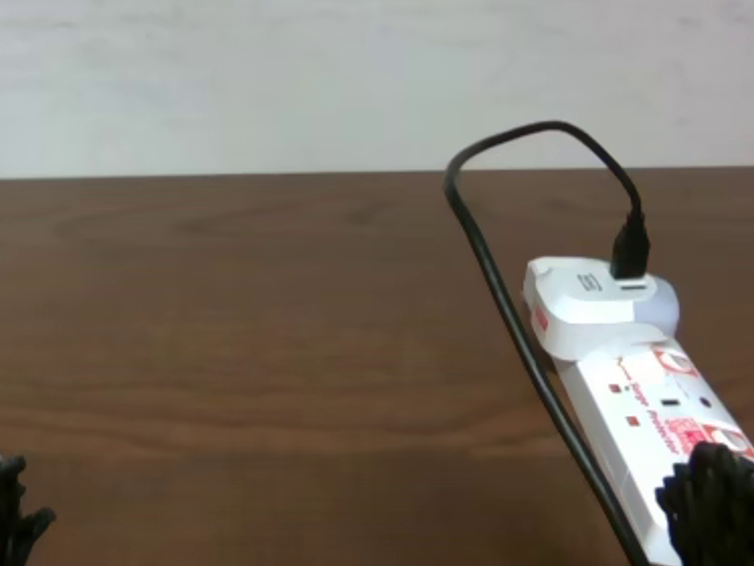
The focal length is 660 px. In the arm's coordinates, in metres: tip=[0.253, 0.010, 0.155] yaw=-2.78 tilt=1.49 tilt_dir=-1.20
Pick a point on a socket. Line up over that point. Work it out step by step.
Socket: at (643, 401)
Where the gripper would land: below the image
Error right in the image ~ 0.141 m
Error up in the image ~ 0.180 m
Image right, in the arm's axes = (cos(yaw), sin(yaw)) = (cos(-2.78), sin(-2.78)) = (-0.935, -0.354)
Image up, in the arm's axes = (-sin(yaw), cos(yaw)) = (0.354, -0.935)
Move = error right * image right + error up * image up = 0.141 * (-0.935, -0.354) + 0.180 * (0.354, -0.935) = (-0.068, -0.218) m
New position = tip + move = (0.253, 0.010) + (-0.068, -0.218) = (0.185, -0.208) m
Length of the move = sqrt((-0.068)**2 + (-0.218)**2) = 0.228 m
Lined up before the move (within 0.02 m)? 0.228 >= 0.02, so no
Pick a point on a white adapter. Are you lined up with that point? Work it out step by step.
White adapter: at (595, 300)
Where the gripper would land: below the image
Error right in the image ~ 0.127 m
Error up in the image ~ 0.223 m
Image right, in the arm's axes = (cos(yaw), sin(yaw)) = (cos(-2.78), sin(-2.78)) = (-0.935, -0.354)
Image up, in the arm's axes = (-sin(yaw), cos(yaw)) = (0.354, -0.935)
Move = error right * image right + error up * image up = 0.127 * (-0.935, -0.354) + 0.223 * (0.354, -0.935) = (-0.040, -0.253) m
New position = tip + move = (0.253, 0.010) + (-0.040, -0.253) = (0.213, -0.243) m
Length of the move = sqrt((-0.040)**2 + (-0.253)**2) = 0.256 m
Lined up (within 0.02 m)? 0.256 >= 0.02, so no
